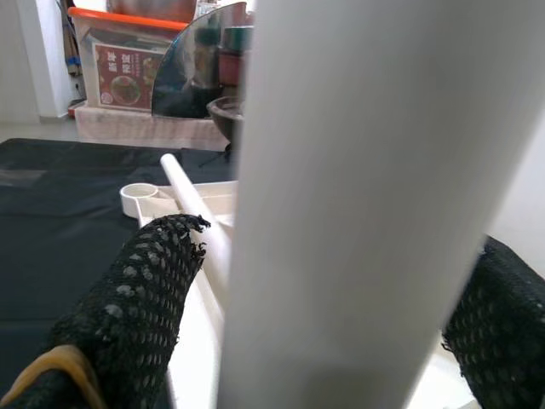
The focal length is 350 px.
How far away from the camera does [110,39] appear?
3.384ft

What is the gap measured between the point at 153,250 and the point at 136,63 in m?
1.144

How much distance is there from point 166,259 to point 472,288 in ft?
0.212

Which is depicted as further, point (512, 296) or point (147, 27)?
point (147, 27)

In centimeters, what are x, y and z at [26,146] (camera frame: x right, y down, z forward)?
(-53.4, -11.5, 74.6)

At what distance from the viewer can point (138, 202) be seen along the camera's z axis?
1.649ft

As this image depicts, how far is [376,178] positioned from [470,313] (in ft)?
0.148

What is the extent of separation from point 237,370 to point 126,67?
1.171 metres

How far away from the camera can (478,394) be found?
69 mm

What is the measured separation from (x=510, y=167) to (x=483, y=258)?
0.064ft

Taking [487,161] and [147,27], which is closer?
[487,161]

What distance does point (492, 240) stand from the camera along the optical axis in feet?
0.253

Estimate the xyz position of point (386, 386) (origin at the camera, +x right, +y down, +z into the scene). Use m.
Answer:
(0.021, 0.035, 0.065)

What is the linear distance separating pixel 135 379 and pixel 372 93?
0.062 m

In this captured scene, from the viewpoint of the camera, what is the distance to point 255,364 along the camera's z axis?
0.213 ft

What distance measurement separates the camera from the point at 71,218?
1.669 feet

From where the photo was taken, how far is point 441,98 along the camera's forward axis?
0.175 ft

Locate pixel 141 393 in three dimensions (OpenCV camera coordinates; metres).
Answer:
(-0.024, 0.034, 0.061)

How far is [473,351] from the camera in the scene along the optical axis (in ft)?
0.230

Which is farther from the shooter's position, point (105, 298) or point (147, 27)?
point (147, 27)

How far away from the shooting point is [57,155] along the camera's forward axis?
71.4 cm
